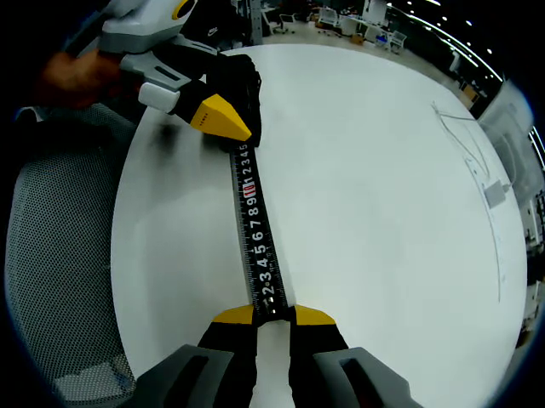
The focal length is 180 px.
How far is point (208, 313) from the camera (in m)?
0.12
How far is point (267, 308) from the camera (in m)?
0.11
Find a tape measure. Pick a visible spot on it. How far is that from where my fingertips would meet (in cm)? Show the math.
Where the fingertips would meet: at (279, 299), depth ≈ 12.5 cm
Tape measure: at (264, 278), depth ≈ 11.3 cm
Forward = object depth - fingertip depth = 11.3 - 12.5 = -1.2 cm
Right of the fingertips ≈ -1.0 cm
Down from the fingertips ≈ -2.2 cm
Distance = sqrt(forward^2 + right^2 + down^2) = sqrt((-1.2)^2 + (-1.0)^2 + (-2.2)^2) = 2.7 cm
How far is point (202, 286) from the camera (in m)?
0.13
